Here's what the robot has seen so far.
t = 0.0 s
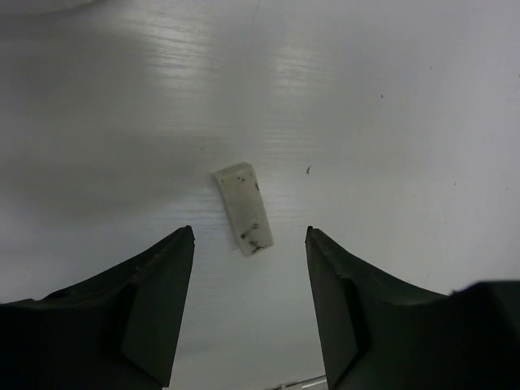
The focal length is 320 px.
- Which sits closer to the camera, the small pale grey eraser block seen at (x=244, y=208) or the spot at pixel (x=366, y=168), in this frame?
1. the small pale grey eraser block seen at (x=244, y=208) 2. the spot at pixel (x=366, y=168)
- 1.
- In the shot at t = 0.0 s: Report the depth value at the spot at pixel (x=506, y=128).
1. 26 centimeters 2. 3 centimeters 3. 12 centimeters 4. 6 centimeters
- 1.
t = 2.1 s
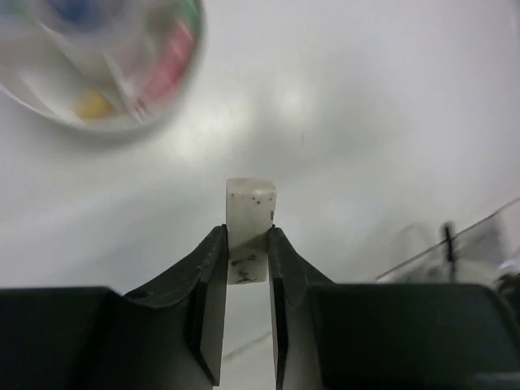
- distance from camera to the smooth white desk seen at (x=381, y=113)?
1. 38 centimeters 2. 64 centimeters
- 1.
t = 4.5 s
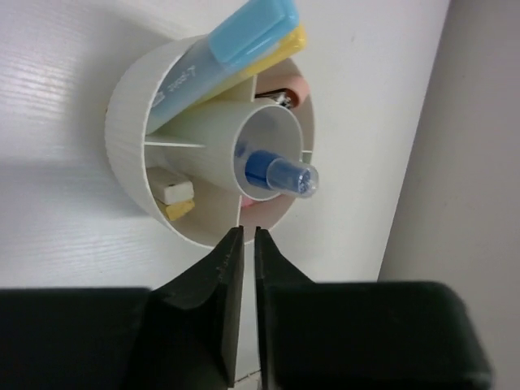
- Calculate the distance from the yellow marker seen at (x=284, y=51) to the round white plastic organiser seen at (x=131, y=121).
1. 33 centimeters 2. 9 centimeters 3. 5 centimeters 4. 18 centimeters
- 2.
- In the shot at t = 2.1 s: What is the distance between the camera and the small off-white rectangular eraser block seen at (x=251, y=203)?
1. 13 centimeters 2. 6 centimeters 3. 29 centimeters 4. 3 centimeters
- 1.
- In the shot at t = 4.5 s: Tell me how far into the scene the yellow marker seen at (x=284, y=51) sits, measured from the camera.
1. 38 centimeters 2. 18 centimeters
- 2.
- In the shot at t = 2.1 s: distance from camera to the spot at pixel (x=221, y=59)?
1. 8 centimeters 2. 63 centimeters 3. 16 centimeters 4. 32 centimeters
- 4.
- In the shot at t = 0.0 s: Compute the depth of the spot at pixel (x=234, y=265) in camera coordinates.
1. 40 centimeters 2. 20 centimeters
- 2.
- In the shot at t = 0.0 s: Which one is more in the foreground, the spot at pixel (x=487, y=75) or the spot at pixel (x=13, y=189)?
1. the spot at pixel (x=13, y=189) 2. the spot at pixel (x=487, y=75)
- 1.
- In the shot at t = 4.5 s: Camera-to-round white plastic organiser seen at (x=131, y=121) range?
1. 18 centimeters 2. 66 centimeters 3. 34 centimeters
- 1.
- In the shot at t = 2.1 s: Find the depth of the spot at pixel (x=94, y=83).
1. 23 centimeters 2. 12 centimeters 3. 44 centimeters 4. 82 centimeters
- 1.
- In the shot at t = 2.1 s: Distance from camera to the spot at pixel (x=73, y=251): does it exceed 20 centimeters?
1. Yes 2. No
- 1.
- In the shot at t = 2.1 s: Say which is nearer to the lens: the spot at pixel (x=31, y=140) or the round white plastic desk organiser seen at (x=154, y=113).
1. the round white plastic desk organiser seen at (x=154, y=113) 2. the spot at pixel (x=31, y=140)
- 1.
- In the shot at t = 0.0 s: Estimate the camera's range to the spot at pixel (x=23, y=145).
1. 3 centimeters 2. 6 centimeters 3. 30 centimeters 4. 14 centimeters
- 4.
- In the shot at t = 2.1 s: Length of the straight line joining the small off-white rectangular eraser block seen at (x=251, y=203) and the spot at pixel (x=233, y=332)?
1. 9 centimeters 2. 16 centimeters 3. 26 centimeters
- 3.
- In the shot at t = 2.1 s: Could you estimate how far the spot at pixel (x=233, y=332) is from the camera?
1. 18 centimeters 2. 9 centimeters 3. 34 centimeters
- 3.
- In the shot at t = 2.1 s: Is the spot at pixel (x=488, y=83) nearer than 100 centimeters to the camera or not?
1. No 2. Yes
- 2.
